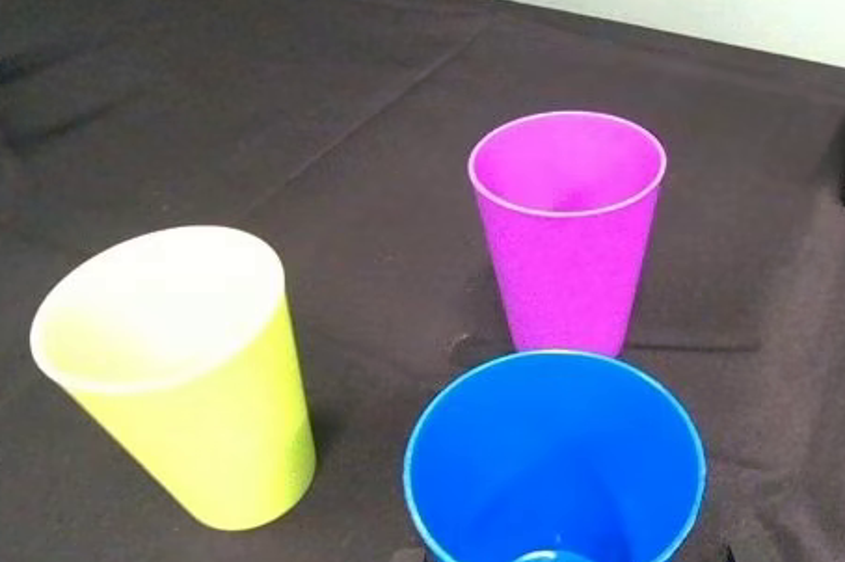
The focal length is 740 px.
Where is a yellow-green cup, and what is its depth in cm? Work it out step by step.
Position in the image: (164, 335)
Opposite edges: (99, 254), (314, 460)
Size in the image = √((314 − 99)² + (460 − 254)²) = 298 px
True size ≈ 8.9 cm
Distance from the camera = focal length × true size ÷ size in the image = 740 × 8.9 ÷ 298 = 22.1 cm
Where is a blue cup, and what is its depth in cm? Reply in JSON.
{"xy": [553, 471], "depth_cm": 20.6}
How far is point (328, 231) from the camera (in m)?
0.350
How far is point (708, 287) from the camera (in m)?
0.317
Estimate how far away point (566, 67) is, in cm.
46.3
